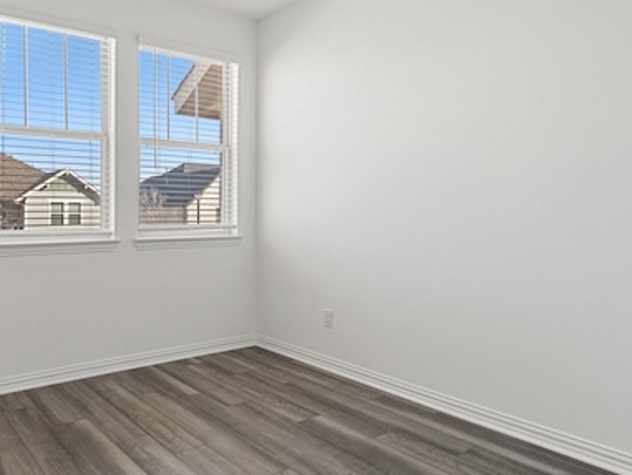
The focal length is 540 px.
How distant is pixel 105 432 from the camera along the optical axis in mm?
2734

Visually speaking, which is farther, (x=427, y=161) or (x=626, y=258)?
(x=427, y=161)

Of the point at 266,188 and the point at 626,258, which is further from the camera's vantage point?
the point at 266,188

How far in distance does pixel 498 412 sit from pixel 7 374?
9.44 feet

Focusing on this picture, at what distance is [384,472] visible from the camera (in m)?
2.50

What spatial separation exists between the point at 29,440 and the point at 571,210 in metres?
2.86

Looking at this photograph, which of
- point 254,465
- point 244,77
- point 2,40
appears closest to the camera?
point 254,465

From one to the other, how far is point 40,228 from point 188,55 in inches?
68.4

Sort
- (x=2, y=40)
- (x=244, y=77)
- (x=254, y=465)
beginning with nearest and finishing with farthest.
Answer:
(x=254, y=465) → (x=2, y=40) → (x=244, y=77)

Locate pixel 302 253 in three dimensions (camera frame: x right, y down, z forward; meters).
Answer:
(-0.12, 0.12, 4.18)

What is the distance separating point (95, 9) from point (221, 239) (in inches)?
76.9

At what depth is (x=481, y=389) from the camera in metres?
3.16

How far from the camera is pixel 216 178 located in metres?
4.43

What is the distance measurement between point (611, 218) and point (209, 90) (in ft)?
9.71

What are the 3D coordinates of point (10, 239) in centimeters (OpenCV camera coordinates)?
(-193, 2, 320)

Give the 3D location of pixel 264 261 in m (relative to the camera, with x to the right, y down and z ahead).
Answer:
(-0.44, 0.20, 4.52)

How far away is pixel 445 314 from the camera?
10.9 feet

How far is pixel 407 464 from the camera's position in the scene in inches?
102

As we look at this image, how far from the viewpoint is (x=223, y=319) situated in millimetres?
4397

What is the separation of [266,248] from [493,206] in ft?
6.53

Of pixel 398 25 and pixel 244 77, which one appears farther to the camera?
pixel 244 77

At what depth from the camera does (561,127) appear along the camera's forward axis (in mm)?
2779

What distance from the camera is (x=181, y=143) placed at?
13.5ft
